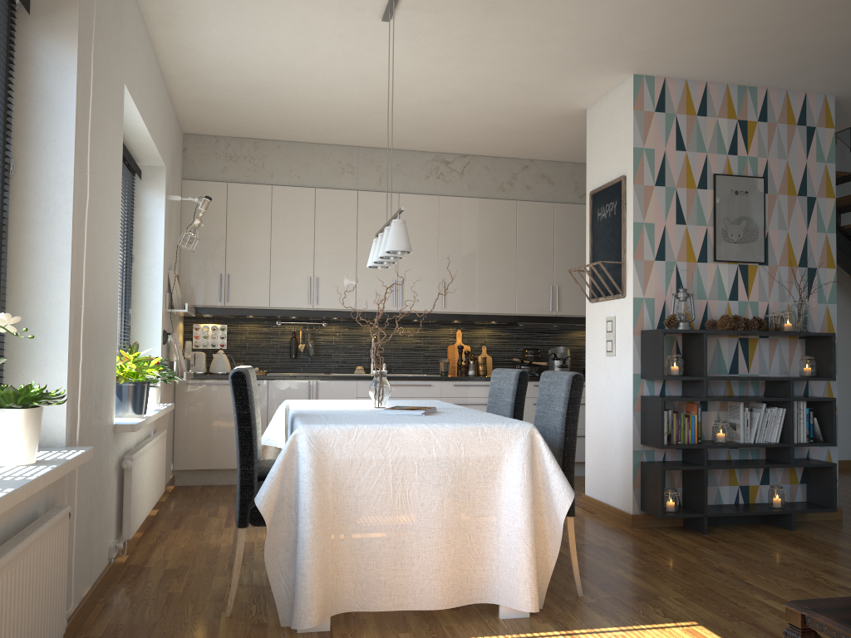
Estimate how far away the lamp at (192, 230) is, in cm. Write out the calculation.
Edge pixels: (196, 197), (193, 251)
Physical size ≈ 36.7 cm
Apparent size = sqrt((196 - 193)^2 + (251 - 197)^2) = 54 px
Focal length ≈ 740 px
Depth = focal length * physical size / apparent size = 740 * 36.7 / 54 = 502.9 cm
